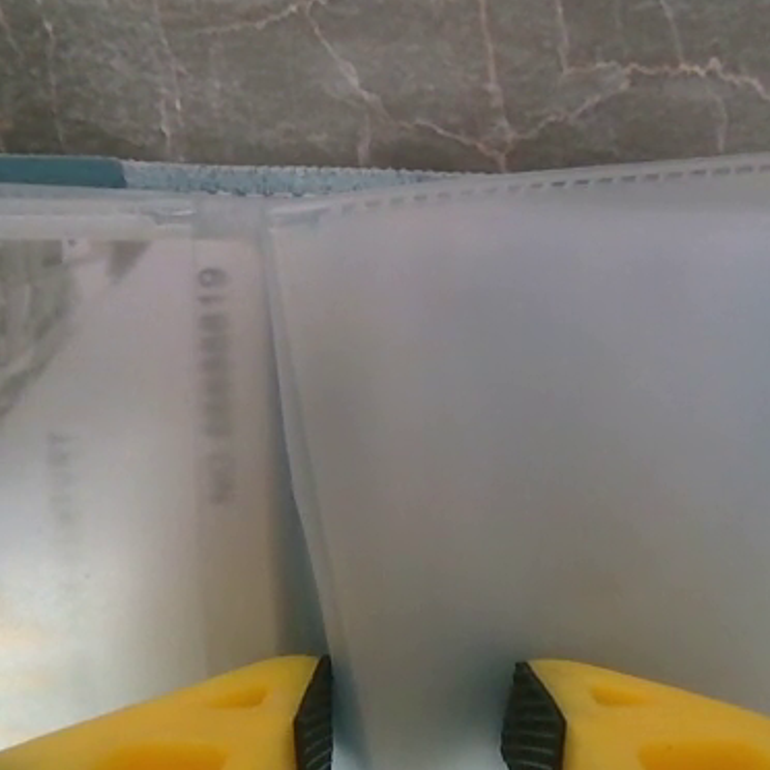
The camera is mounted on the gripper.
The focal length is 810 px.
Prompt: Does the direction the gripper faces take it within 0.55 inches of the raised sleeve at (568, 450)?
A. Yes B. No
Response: B

